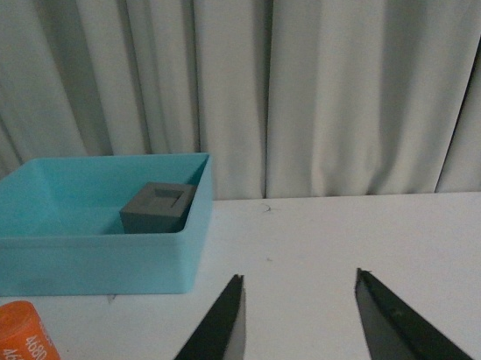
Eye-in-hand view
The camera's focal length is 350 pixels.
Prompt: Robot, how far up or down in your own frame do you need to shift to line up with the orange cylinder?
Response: 20.9 centimetres down

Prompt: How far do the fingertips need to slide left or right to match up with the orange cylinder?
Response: 23.2 centimetres to the left

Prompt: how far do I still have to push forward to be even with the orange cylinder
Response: around 13.6 centimetres

